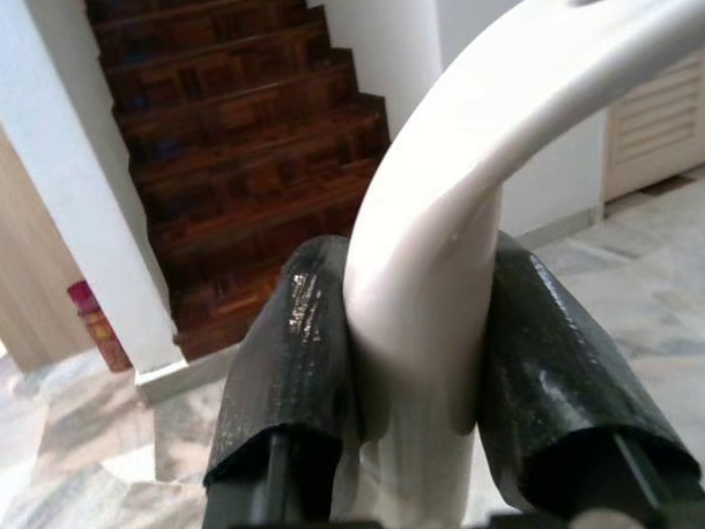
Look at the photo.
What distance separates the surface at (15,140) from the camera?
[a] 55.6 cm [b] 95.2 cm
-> [b] 95.2 cm
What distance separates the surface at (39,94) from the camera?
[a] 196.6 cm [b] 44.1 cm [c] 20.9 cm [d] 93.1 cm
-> [d] 93.1 cm
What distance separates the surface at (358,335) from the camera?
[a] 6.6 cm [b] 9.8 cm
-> [a] 6.6 cm
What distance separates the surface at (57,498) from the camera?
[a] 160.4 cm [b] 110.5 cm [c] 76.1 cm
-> [b] 110.5 cm
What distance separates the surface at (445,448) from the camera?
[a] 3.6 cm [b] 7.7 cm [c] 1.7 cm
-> [b] 7.7 cm
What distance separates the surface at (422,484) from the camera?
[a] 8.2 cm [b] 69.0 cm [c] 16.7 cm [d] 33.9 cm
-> [a] 8.2 cm
